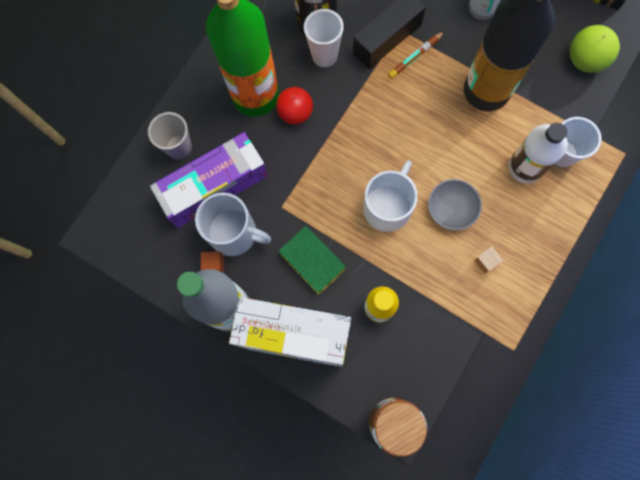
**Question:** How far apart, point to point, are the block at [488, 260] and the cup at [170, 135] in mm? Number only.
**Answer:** 605

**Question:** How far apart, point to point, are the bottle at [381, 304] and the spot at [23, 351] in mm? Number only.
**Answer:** 1358

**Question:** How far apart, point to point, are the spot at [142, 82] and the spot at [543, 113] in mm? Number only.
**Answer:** 1383

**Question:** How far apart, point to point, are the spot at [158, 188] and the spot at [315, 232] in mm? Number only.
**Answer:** 279

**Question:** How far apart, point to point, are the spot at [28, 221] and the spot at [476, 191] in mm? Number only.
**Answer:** 1480

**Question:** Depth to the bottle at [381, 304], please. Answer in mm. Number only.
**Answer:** 946

